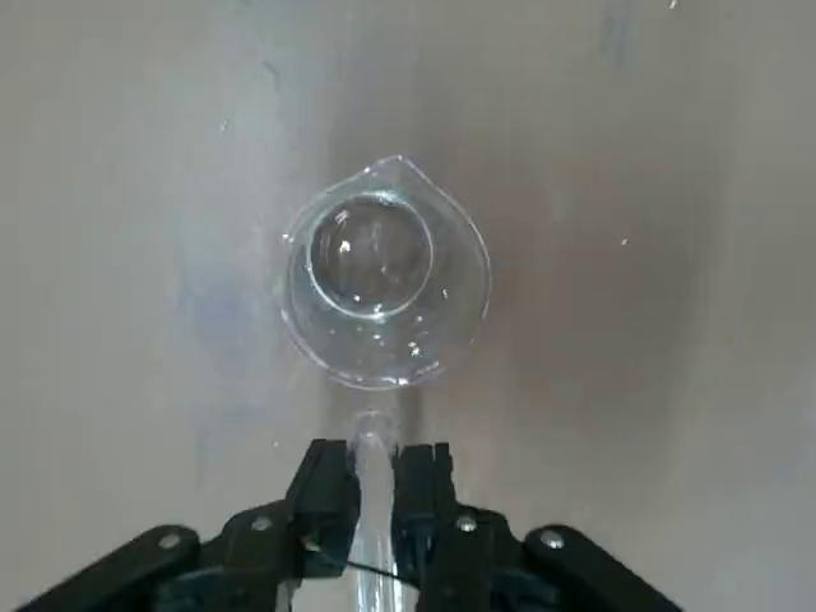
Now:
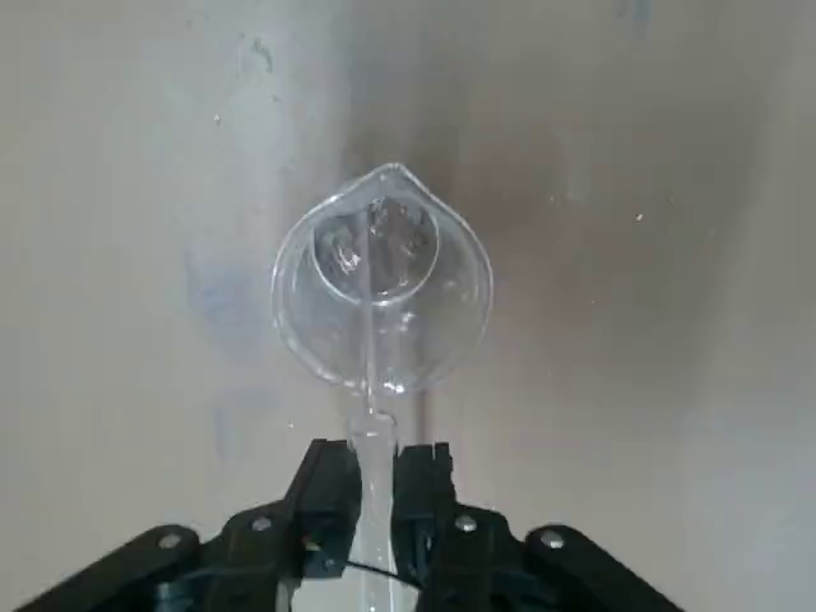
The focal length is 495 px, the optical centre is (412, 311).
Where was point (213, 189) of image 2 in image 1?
[208, 201]
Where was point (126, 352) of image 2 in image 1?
[115, 365]
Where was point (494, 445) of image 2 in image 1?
[484, 456]
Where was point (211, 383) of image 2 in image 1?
[200, 396]
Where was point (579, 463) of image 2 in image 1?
[569, 473]
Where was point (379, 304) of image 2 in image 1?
[369, 312]
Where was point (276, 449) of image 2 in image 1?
[265, 465]
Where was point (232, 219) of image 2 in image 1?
[226, 230]
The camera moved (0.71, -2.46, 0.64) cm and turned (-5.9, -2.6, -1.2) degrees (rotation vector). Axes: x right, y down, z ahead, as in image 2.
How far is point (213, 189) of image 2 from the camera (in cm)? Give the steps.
Match in image 1: (208, 201)
Lens distortion: small
Without the rotation = (208, 201) rotated by (5.9, 2.6, 1.2) degrees = (231, 144)
Parallax in y = 144 - 189 = -45 px
Pixels from centre = 144 - 311 = -167 px
Depth = (focal length * move down - pixels from centre * move ahead) / parallax = (495 * (-2.46) - (-167) * 0.64) / (-45) = (-1217.7 - (-106.88)) / (-45) = -1110.82 / (-45) = 24.7 cm
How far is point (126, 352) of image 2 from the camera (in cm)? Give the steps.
Match in image 1: (115, 365)
Lens distortion: small
Without the rotation = (115, 365) rotated by (5.9, 2.6, 1.2) degrees = (146, 307)
Parallax in y = 307 - 352 = -45 px
Pixels from centre = 307 - 311 = -4 px
Depth = (focal length * move down - pixels from centre * move ahead) / parallax = (495 * (-2.46) - (-4) * 0.64) / (-45) = (-1217.7 - (-2.56)) / (-45) = -1215.14 / (-45) = 27.0 cm
